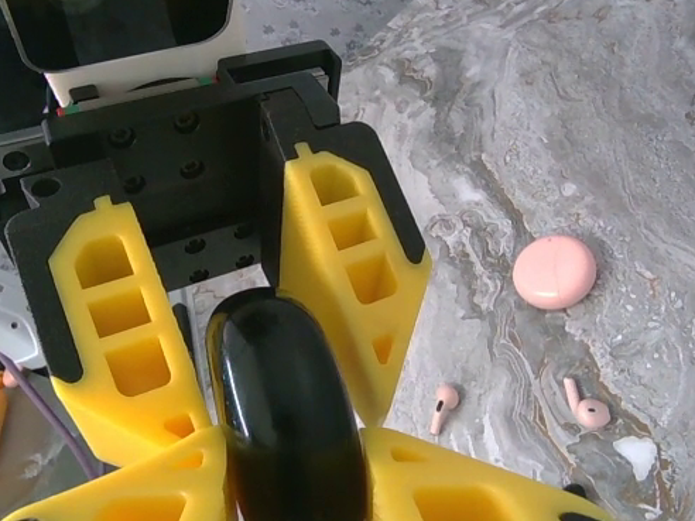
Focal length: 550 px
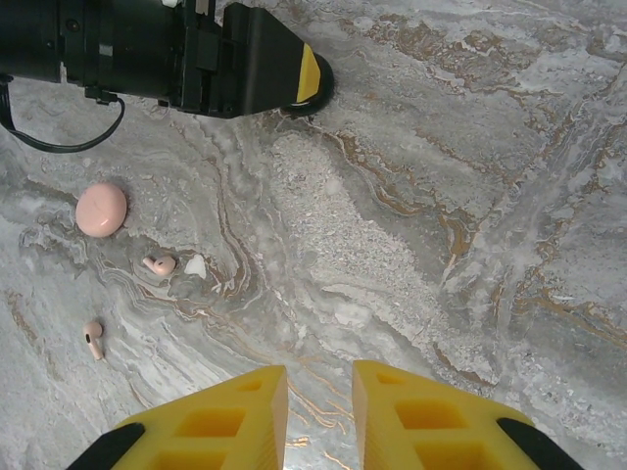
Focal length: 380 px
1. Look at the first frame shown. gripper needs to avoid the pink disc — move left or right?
Left
